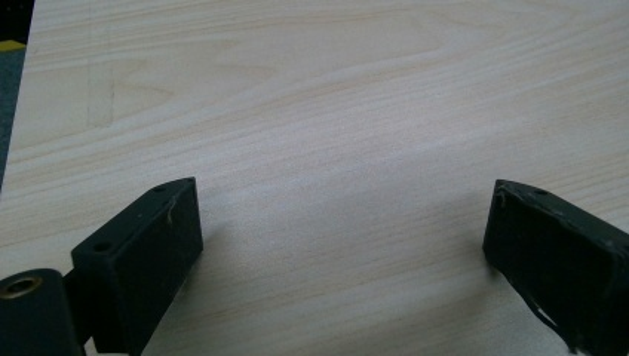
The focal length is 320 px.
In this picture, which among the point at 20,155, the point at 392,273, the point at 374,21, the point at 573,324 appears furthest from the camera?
the point at 374,21

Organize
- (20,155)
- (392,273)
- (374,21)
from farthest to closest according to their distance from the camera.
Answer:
(374,21) > (20,155) > (392,273)

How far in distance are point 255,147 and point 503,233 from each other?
0.080 m

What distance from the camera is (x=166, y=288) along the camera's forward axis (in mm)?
72

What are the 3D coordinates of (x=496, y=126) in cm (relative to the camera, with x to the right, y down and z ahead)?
(6.7, -1.9, 11.8)

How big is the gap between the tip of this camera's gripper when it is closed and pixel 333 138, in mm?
22

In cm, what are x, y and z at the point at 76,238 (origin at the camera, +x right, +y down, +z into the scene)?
(-7.5, 1.9, 10.0)

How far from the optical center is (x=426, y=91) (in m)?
0.126

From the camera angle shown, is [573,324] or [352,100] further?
[352,100]

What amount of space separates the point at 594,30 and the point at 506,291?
129 mm

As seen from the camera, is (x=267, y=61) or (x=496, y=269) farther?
(x=267, y=61)

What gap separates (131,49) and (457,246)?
0.494ft

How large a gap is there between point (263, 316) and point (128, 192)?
0.062 metres

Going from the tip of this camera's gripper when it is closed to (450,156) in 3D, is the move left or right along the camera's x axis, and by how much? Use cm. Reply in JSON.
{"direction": "right", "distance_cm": 3.8}

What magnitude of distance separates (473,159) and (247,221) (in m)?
0.080

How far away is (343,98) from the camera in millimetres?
125

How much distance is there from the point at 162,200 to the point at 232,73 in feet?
0.246

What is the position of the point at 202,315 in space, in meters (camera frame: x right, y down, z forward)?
(-0.031, 0.038, 0.090)

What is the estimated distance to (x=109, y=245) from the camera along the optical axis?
0.198 feet

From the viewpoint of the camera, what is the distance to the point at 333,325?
0.088 metres

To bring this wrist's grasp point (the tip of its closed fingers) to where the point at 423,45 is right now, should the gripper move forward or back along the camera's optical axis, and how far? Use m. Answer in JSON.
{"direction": "forward", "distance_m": 0.024}

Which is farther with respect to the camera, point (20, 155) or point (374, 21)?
point (374, 21)

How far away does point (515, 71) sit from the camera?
0.130m

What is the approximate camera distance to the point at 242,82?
12.9 cm

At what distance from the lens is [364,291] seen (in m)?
0.092

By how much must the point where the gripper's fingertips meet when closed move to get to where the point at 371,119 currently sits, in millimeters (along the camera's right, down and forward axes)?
(12, -29, 7)

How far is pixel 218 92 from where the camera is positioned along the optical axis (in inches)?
4.99
